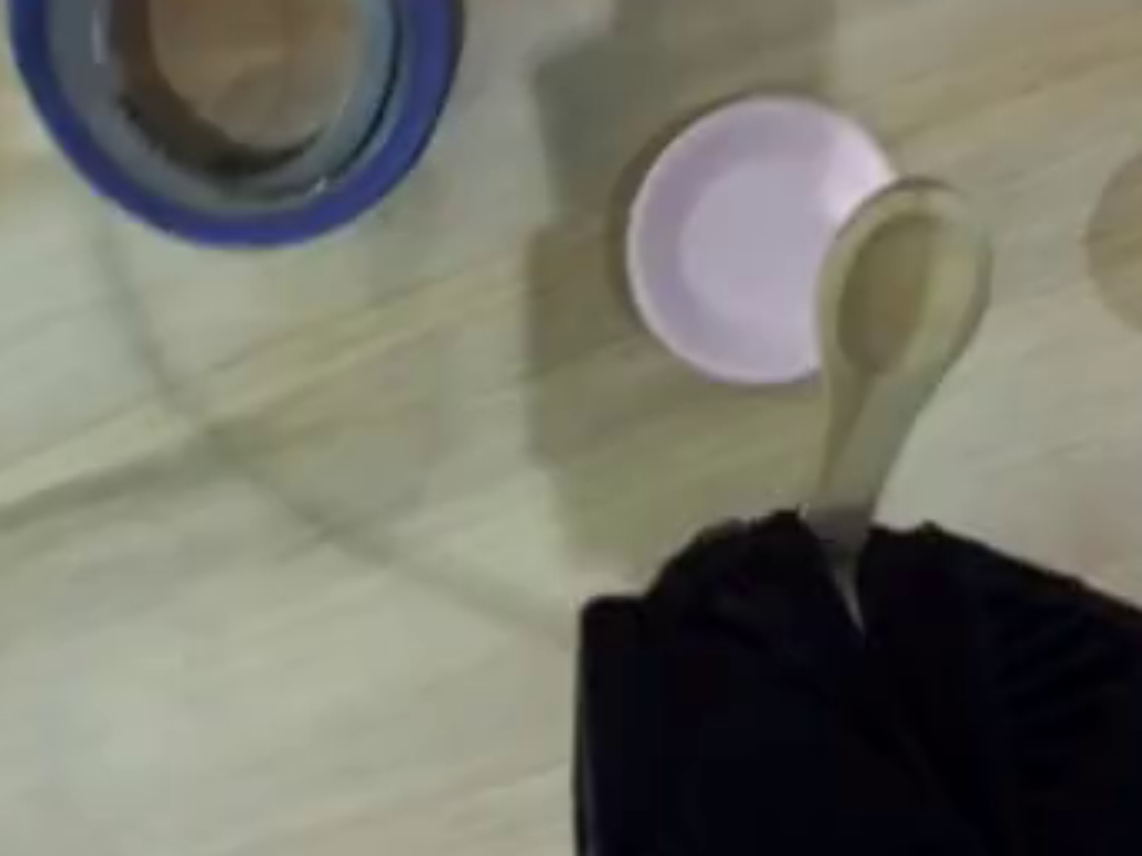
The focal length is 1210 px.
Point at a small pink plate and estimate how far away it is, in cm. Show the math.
Position in the image: (757, 184)
Opposite edges: (692, 365), (801, 100)
Size in pixels = sqrt((801 - 692)**2 + (365 - 100)**2) = 287 px
Physical size ~ 7.9 cm
Depth = focal length * physical size / size in pixels = 1210 * 7.9 / 287 = 33.3 cm
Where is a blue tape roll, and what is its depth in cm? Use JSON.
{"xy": [291, 218], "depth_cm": 28.2}
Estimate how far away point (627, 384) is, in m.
0.37
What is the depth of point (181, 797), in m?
0.41
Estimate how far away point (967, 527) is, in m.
0.38
